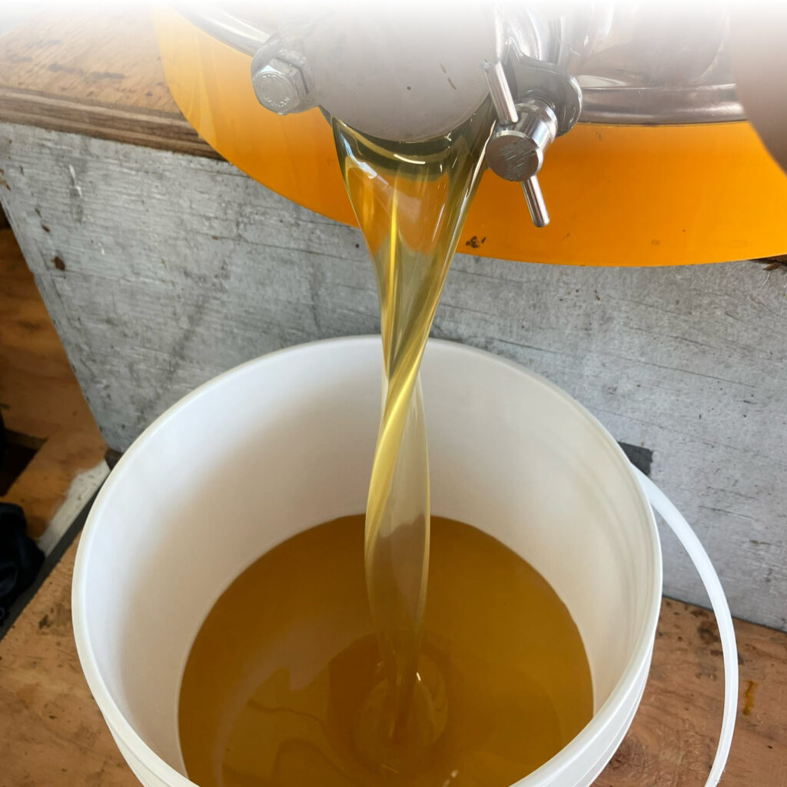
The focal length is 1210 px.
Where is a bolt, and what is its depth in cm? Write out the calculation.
Position in the image: (279, 85)
Endpoints: (252, 61), (303, 107)
Size in the image = √((303 − 252)² + (107 − 61)²) = 69 px
Real size ≈ 1.8 cm
Distance = focal length × real size / size in the image = 1210 × 1.8 / 69 = 31.6 cm
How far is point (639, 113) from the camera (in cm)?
33.0
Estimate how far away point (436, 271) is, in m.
0.413
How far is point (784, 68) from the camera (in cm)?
26.2
